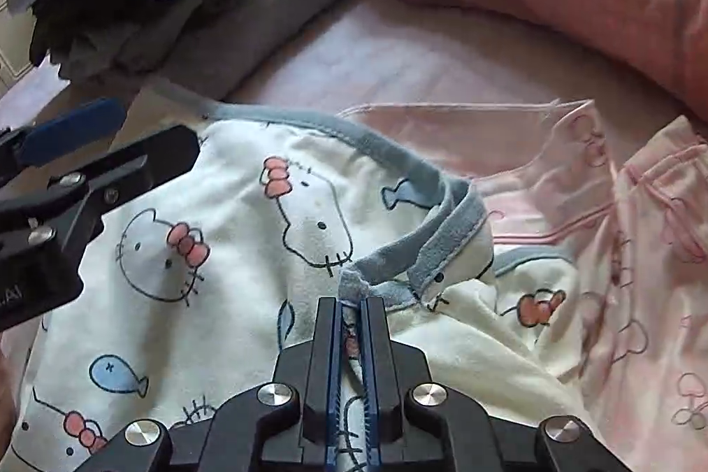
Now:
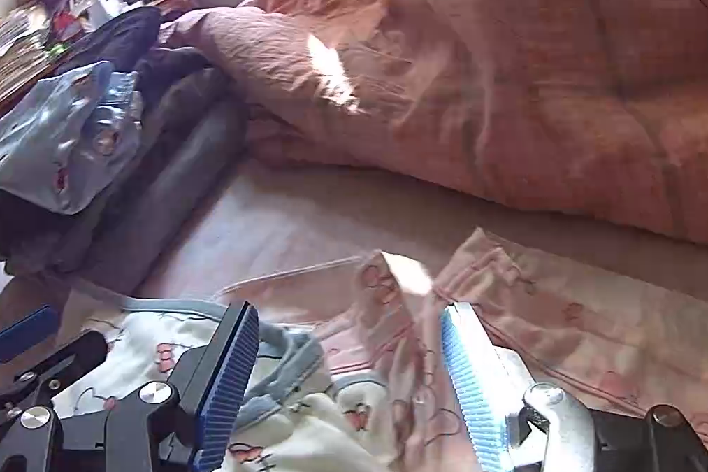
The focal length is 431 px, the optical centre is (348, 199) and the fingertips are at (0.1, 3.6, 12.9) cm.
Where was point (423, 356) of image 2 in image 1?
[621, 246]
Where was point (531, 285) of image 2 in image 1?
out of view
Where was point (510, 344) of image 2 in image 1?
out of view
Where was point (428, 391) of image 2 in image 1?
[625, 292]
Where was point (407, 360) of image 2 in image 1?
[606, 245]
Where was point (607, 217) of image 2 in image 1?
out of view
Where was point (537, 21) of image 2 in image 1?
out of view
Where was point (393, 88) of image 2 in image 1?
out of view
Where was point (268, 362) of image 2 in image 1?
[413, 211]
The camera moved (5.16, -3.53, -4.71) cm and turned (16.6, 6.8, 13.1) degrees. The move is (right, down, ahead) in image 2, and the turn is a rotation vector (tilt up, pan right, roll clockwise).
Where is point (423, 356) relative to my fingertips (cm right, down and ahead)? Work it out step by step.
Match in image 1: (621, 246)
Lens distortion: too large to triangulate
Depth by eye: about 17.2 cm
Right of the camera: about 3.2 cm
Down from the camera: about 6.7 cm
From the fingertips = (right, down, depth) - fingertips = (3.2, 6.7, 17.2) - (0.1, 3.6, 12.9) = (3.1, 3.1, 4.3) cm
Would the fingertips close on that exact spot? no
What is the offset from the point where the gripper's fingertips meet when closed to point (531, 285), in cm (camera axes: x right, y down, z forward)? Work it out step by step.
Match in image 1: out of view, so can't triangulate
Depth by eye: about 17.9 cm
Right of the camera: about 8.3 cm
Down from the camera: about 3.9 cm
From the fingertips = (right, down, depth) - fingertips = (8.3, 3.9, 17.9) - (0.1, 3.6, 12.9) = (8.2, 0.3, 5.0) cm
Would the fingertips close on that exact spot? no
